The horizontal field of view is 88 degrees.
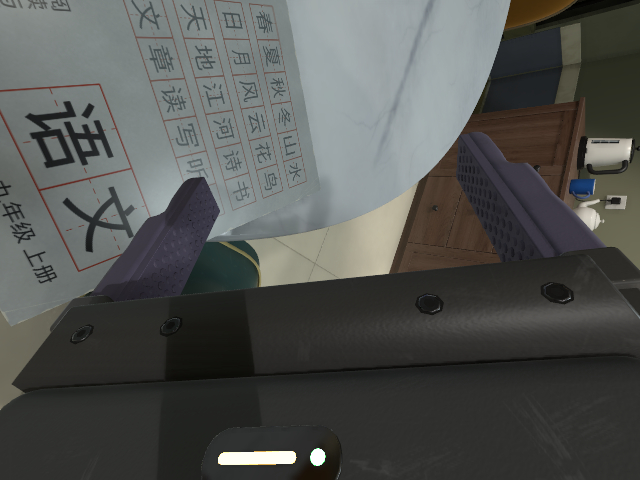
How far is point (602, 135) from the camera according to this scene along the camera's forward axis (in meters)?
2.027

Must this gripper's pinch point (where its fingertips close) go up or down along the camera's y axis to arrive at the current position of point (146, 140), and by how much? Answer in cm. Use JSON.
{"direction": "up", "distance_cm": 3.7}

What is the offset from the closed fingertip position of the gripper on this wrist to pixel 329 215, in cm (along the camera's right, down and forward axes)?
(0.7, 0.1, 23.0)

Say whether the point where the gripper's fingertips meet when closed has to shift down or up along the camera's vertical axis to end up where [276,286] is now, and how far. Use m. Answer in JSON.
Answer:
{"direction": "down", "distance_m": 0.038}

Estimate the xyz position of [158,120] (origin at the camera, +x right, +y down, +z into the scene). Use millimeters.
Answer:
(-108, -80, 224)

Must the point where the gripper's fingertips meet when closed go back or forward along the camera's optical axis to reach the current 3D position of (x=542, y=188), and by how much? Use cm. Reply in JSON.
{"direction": "back", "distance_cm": 5.2}

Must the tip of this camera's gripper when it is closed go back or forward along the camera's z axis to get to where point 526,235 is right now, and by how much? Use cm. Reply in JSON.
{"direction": "back", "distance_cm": 6.4}

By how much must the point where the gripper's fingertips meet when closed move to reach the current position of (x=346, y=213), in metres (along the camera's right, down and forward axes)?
(0.029, -0.003, 0.253)

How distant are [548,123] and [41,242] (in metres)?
2.242

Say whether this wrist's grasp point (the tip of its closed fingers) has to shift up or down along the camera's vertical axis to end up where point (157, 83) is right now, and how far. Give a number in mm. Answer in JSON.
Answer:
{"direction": "up", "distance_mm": 75}

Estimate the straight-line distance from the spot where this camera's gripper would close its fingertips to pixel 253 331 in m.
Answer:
0.100

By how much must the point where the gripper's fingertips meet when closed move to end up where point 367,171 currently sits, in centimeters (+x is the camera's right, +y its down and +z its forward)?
(5.7, -5.9, 27.6)

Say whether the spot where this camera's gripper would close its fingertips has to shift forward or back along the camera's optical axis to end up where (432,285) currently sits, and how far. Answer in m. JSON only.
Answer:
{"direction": "back", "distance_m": 0.088}

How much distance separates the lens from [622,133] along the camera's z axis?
196.8cm

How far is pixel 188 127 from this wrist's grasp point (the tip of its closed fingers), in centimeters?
14.2

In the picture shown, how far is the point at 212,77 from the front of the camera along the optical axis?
0.248 meters

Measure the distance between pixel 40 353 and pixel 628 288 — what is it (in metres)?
0.122

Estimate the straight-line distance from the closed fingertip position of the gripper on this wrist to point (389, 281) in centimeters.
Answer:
9.3

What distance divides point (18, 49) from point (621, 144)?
2.279 metres

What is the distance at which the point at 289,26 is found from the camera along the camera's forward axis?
29.6 cm
